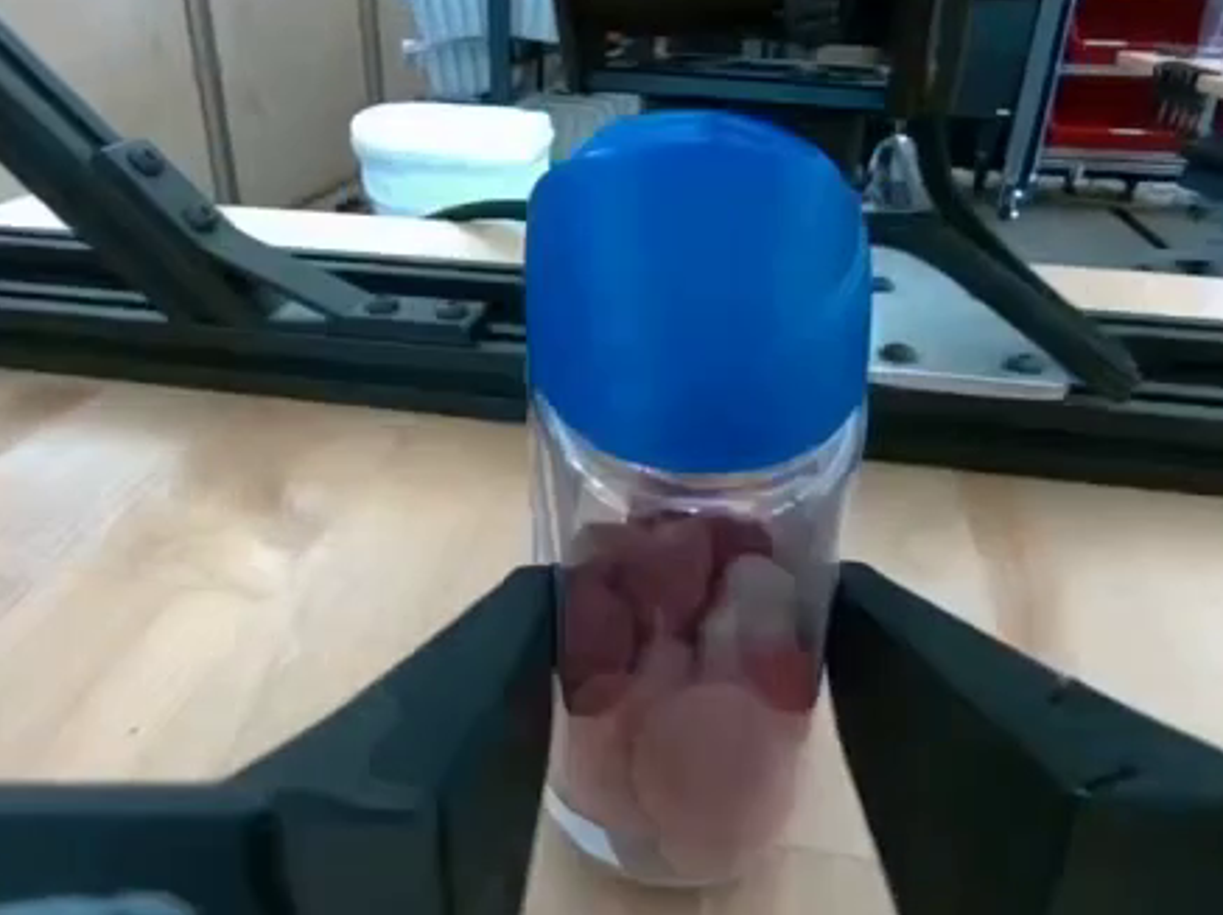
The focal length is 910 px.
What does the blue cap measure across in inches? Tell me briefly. My estimate is 1.3 inches.
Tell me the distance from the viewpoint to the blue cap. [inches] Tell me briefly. 3.2 inches.
